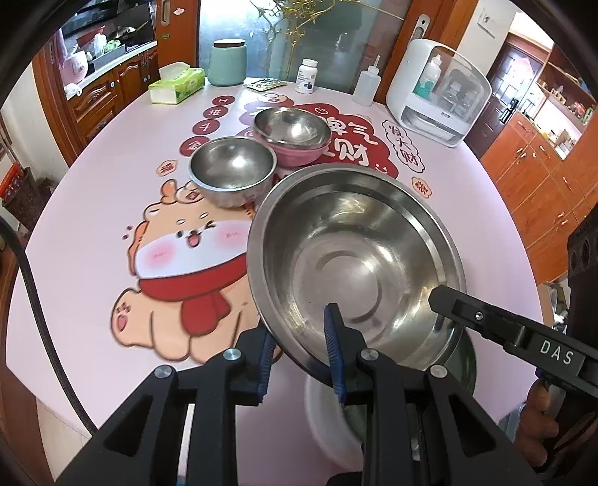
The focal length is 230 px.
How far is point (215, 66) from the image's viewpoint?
43.5 centimetres

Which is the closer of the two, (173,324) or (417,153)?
(173,324)

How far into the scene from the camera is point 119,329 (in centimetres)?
19.2

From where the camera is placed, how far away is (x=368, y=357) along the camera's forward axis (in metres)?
0.075

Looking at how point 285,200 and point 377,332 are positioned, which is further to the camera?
point 377,332

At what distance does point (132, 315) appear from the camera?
0.204 meters

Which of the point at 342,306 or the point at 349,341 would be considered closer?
the point at 349,341

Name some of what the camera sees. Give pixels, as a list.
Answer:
- worktop (93, 209)

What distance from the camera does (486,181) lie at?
1.730 ft

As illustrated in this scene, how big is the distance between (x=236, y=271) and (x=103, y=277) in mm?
183

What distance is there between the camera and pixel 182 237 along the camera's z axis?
262mm

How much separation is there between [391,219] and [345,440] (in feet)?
0.699

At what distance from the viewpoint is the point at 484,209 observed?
0.437 meters

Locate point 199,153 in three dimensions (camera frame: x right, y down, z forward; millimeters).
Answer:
(-130, -131, 262)

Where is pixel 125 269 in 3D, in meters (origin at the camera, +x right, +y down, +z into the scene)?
(-0.213, 0.020, 0.226)

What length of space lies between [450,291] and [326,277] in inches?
3.51

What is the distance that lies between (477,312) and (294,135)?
1.147 feet

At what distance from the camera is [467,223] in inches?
15.23
